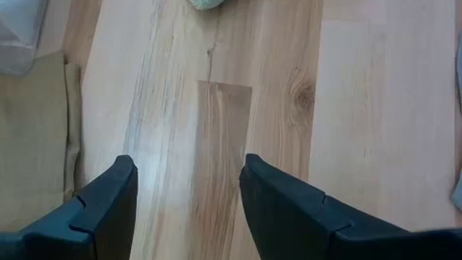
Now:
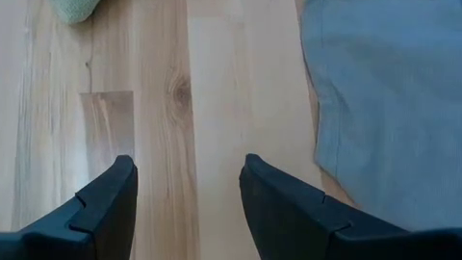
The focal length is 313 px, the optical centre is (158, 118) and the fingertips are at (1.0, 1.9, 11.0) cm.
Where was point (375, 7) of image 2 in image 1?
out of view
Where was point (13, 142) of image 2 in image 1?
[126, 116]
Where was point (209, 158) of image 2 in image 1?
[323, 170]
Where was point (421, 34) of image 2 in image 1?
out of view
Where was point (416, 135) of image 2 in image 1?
out of view
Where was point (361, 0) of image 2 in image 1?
out of view
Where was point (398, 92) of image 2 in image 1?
out of view
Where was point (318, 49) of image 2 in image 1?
out of view
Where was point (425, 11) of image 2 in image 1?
out of view
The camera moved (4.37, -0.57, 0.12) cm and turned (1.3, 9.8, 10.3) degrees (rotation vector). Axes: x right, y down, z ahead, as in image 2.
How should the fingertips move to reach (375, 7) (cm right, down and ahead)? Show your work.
Match in image 1: out of view, so can't triangulate
Depth by eye ≈ 22.6 cm
Right of the camera ≈ 15.9 cm
Down from the camera ≈ -8.1 cm
Offset = (right, down, depth) − fingertips = (15.9, -8.1, 22.6) − (1.0, 1.9, 11.0) = (14.9, -10.0, 11.6) cm
Between the fingers? no
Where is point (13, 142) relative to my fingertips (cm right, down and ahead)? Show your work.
Match in image 1: (126, 116)
Lens distortion: small
Corrected for the turn = (126, 116) rotated by (-1.3, -9.8, -10.3) degrees = (71, 134)
Parallax in x = 71 − 13 = 58 px
Pixels from centre = 71 − 158 = -87 px
Depth = (focal length × move right − pixels from centre × move ahead) ÷ parallax = (313 × 4.37 − (-87) × 0.12) ÷ 58 = (1367.81 − (-10.44)) ÷ 58 = 1378.25 ÷ 58 = 23.8 cm
Right of the camera = (x − centre x) × depth ÷ focal length = (13 − 158) × 23.8 ÷ 313 = -11.0 cm
Down from the camera = (y − centre y) × depth ÷ focal length = (142 − 118) × 23.8 ÷ 313 = 1.8 cm
Offset = (right, down, depth) − fingertips = (-11.0, 1.8, 23.8) − (1.0, 1.9, 11.0) = (-12.0, -0.1, 12.8) cm
Between the fingers? no
